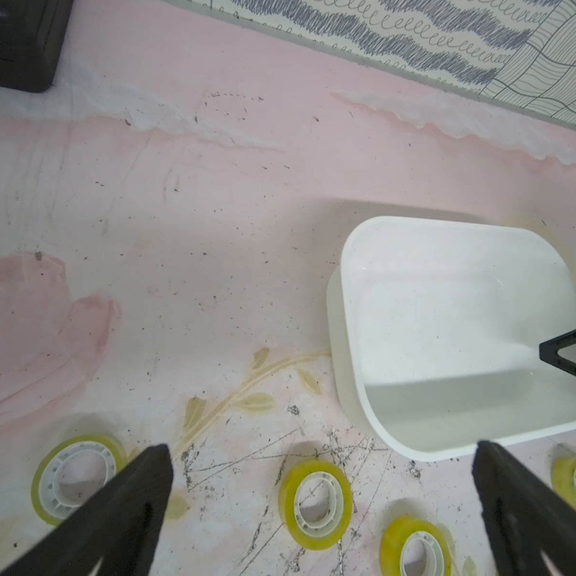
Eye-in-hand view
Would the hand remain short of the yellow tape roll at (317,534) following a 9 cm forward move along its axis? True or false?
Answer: False
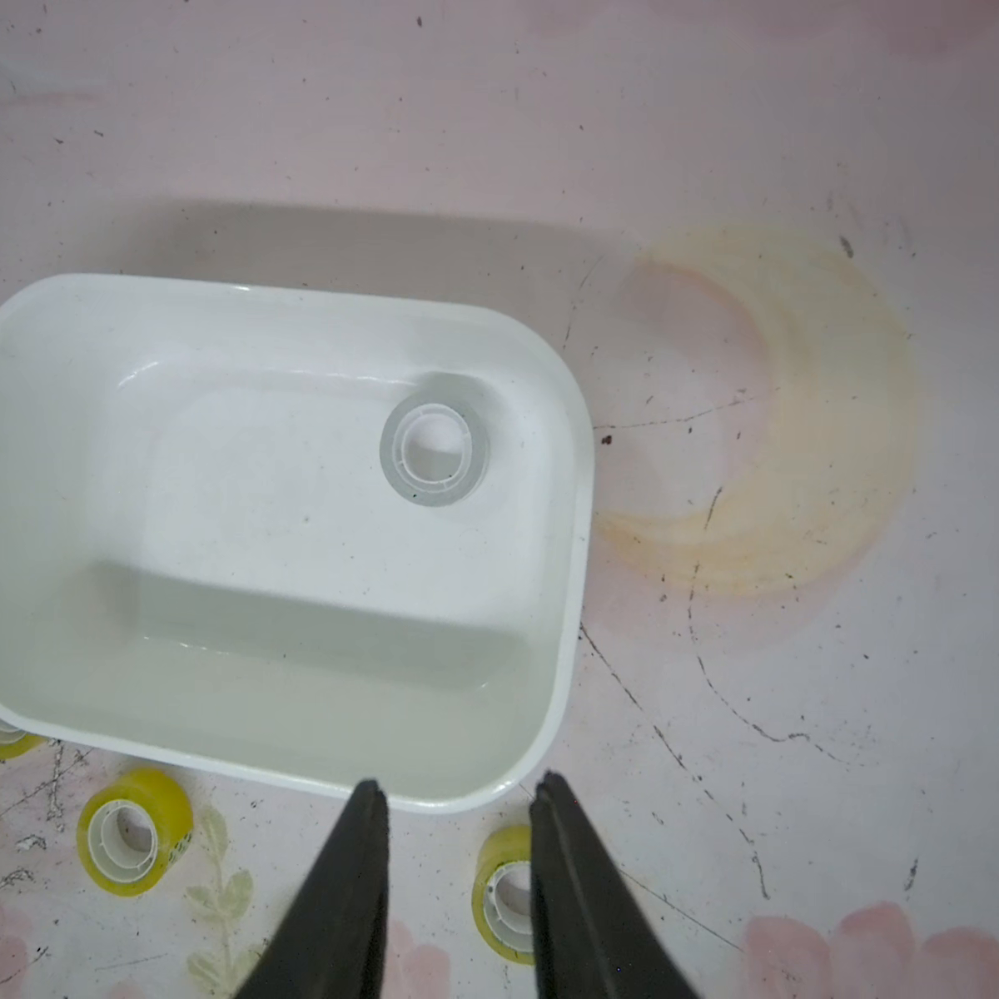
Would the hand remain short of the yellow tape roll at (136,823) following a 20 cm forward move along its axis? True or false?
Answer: False
